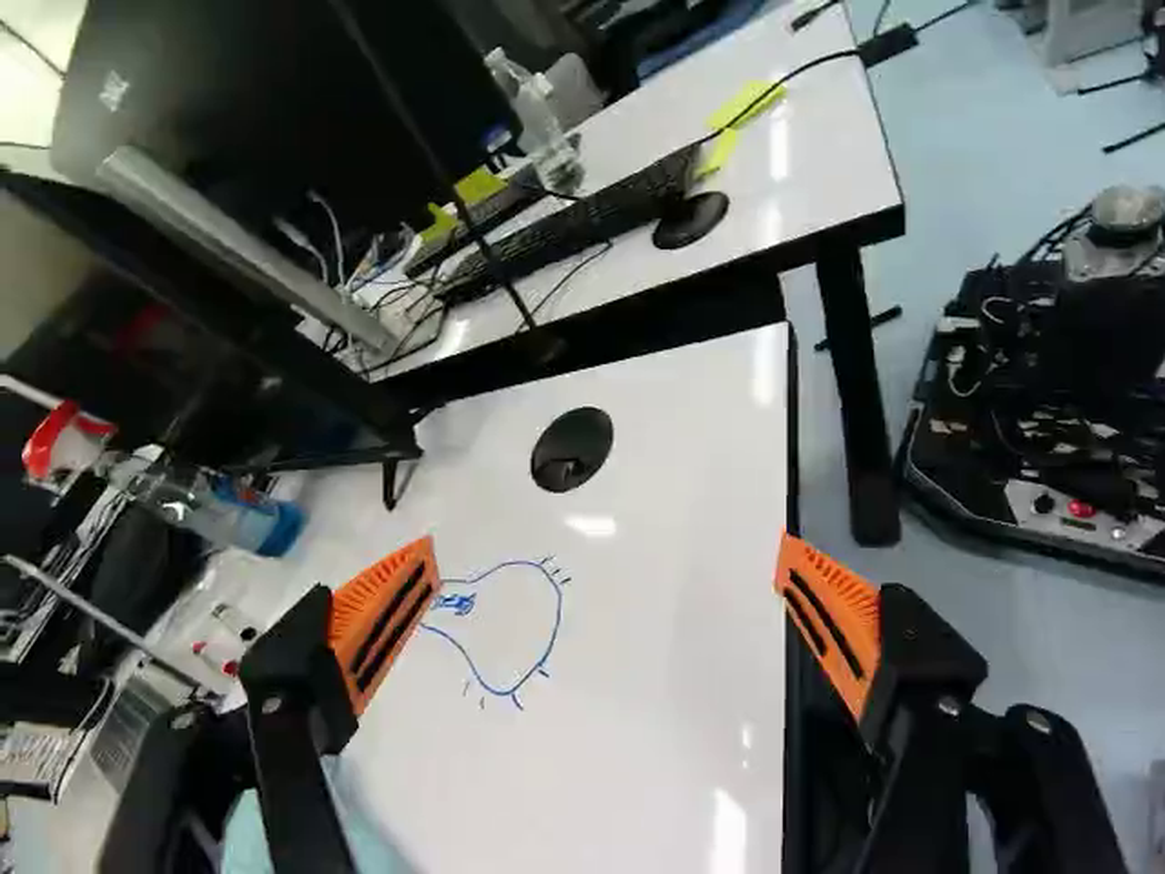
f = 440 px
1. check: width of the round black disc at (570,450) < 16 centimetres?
Yes.
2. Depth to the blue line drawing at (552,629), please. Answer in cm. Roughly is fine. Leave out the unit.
31
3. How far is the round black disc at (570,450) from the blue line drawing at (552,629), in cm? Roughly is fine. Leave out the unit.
15
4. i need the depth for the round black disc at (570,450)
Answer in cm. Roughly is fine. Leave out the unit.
39
